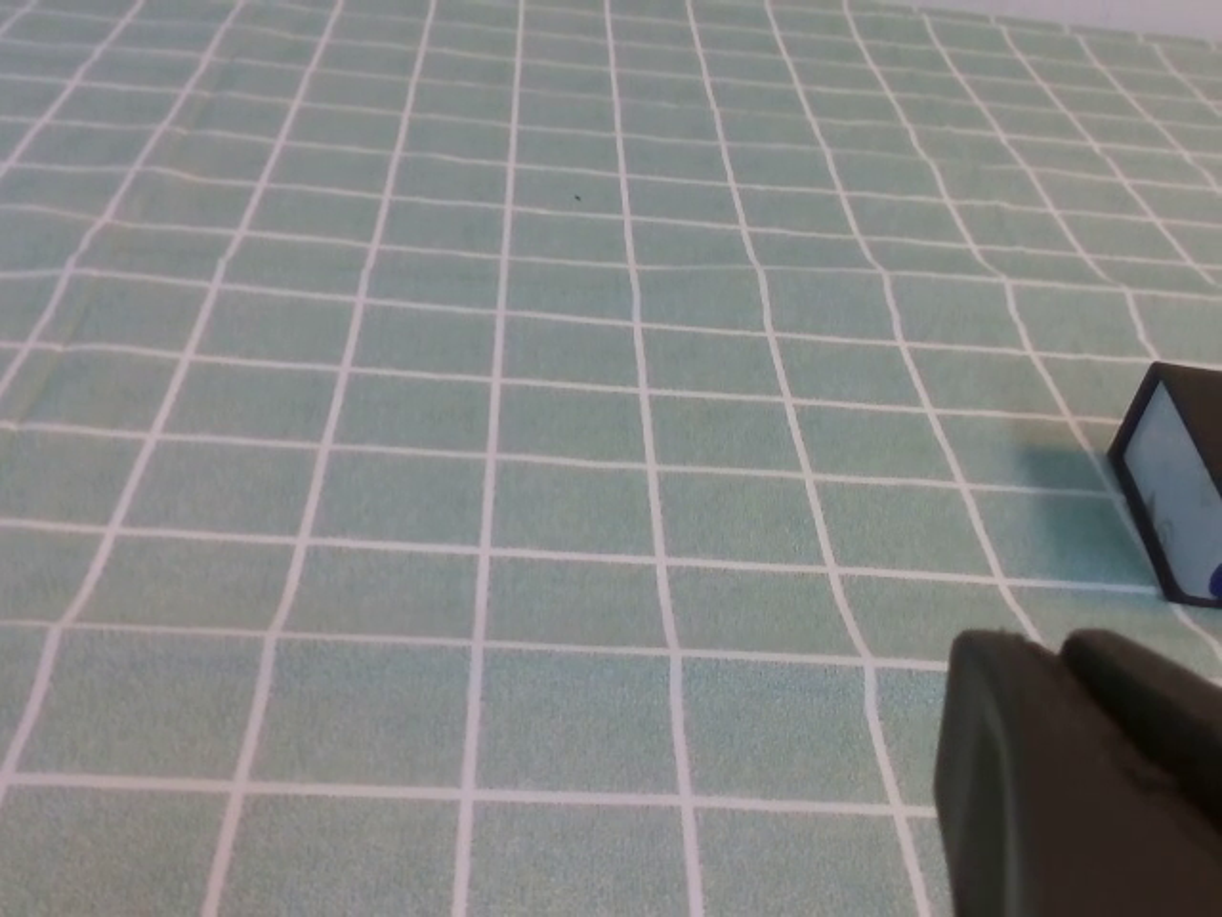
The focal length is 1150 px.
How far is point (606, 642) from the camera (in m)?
0.294
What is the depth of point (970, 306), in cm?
44.5
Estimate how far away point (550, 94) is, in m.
0.569
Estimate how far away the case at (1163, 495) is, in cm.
35.7
